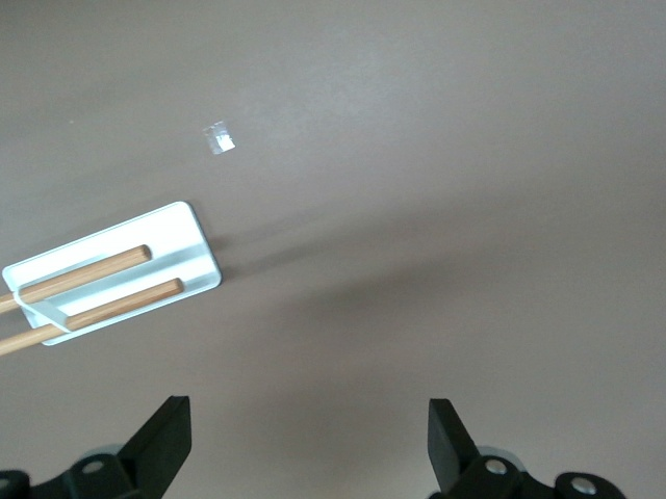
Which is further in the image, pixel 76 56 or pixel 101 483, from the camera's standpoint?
pixel 76 56

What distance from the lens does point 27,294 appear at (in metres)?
0.341

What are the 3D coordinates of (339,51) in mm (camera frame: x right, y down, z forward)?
(4, -212, 420)

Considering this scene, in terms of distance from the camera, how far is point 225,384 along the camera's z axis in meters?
0.506

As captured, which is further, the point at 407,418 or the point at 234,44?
the point at 407,418

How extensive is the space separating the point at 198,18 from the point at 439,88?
263 mm

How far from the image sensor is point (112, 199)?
1.502 ft

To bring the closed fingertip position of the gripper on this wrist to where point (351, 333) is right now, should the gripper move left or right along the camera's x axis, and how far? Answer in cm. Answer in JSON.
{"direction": "right", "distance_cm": 2.8}

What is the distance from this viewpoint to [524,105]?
42.9 centimetres

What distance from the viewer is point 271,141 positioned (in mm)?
441

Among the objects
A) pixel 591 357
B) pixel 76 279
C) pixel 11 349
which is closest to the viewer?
pixel 76 279

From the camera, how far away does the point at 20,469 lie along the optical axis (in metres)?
0.537

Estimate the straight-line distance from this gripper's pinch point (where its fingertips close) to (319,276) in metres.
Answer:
0.311

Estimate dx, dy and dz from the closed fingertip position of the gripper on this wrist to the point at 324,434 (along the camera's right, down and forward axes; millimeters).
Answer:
(-5, 170, 354)

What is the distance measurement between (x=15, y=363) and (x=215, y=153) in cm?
37.5

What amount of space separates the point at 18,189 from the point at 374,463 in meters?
0.546

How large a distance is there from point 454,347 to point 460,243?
0.129m

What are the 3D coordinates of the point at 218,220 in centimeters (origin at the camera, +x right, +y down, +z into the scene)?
(-13.5, -3.8, 46.1)

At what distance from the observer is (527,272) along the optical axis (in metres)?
0.468

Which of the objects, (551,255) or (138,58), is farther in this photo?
(551,255)

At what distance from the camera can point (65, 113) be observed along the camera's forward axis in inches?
17.26

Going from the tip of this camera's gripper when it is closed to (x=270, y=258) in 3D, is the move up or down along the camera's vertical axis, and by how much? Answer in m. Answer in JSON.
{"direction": "up", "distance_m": 0.057}

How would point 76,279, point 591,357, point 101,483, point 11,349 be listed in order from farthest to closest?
point 591,357 → point 11,349 → point 76,279 → point 101,483

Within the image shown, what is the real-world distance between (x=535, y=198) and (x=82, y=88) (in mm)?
511

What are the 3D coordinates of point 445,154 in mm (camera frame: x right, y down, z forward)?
(120, -109, 441)

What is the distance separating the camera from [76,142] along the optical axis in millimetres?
445

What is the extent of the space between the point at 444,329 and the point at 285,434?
24.5 centimetres
